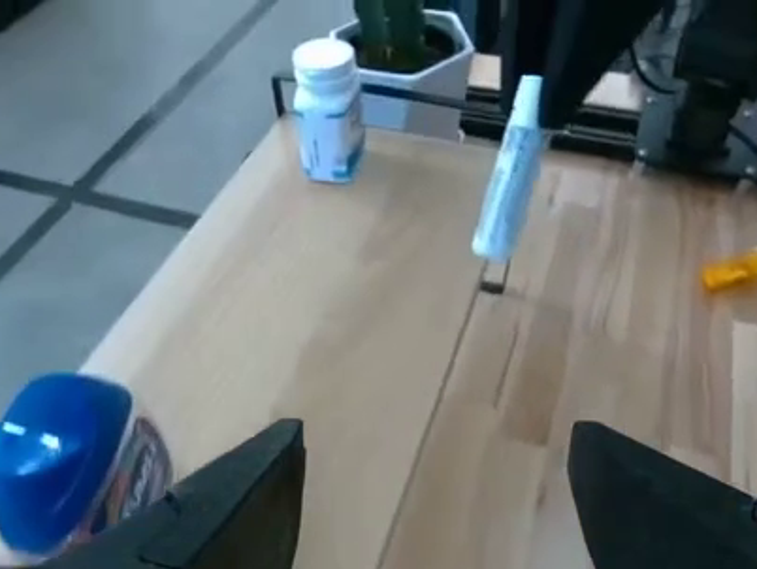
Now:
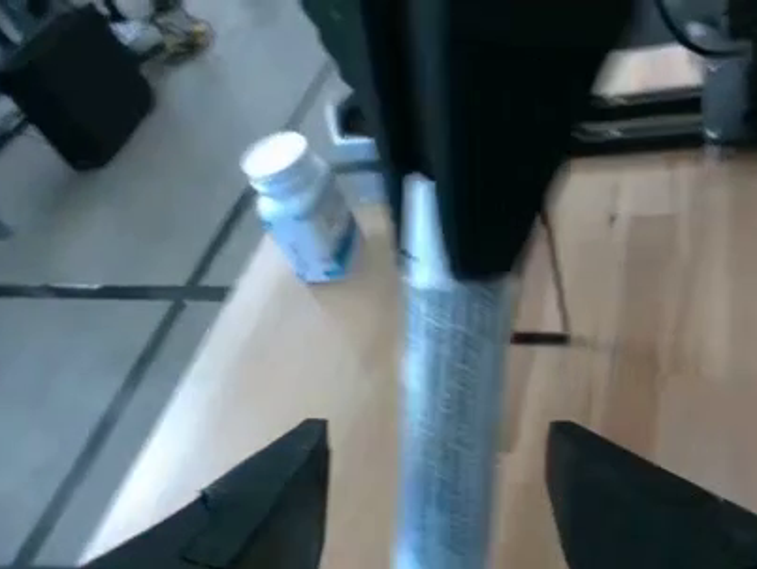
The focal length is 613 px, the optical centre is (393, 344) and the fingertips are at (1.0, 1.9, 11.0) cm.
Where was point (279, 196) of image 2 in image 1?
[319, 92]
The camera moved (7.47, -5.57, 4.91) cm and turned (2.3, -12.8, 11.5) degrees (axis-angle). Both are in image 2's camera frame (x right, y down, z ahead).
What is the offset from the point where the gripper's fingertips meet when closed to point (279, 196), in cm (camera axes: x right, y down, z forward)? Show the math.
Same point in image 1: (319, 92)
Lens distortion: small
Without the rotation = (319, 92) rotated by (-2.3, 12.8, -11.5) degrees = (410, 128)
Parallax in x = 410 - 279 = 131 px
Pixels from centre = 410 - 393 = 17 px
Depth = (focal length * move right - pixels from centre * move ahead) / parallax = (613 * 7.47 - 17 * 4.91) / 131 = (4579.11 - 83.47) / 131 = 4495.64 / 131 = 34.3 cm
Right of the camera = (x - centre x) * depth / focal length = (279 - 393) * 34.3 / 613 = -6.4 cm
Down from the camera = (y - centre y) * depth / focal length = (196 - 344) * 34.3 / 613 = -8.3 cm
Offset = (right, down, depth) - fingertips = (-6.4, -8.3, 34.3) - (1.0, 1.9, 11.0) = (-7.4, -10.2, 23.3) cm
Between the fingers? no
